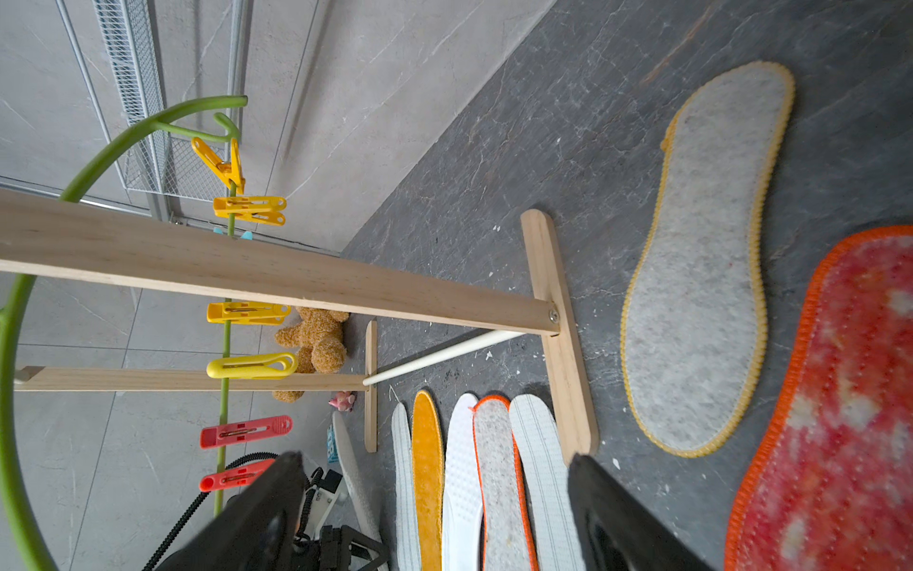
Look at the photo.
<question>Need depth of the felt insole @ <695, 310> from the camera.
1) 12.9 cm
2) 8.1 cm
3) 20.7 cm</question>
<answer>3</answer>
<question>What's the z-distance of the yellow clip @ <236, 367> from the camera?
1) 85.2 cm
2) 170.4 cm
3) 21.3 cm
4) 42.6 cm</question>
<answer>3</answer>
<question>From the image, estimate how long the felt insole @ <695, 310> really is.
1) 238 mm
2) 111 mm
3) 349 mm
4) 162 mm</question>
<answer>1</answer>
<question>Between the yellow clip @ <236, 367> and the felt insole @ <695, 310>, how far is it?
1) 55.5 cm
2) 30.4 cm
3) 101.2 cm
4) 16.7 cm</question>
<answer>2</answer>
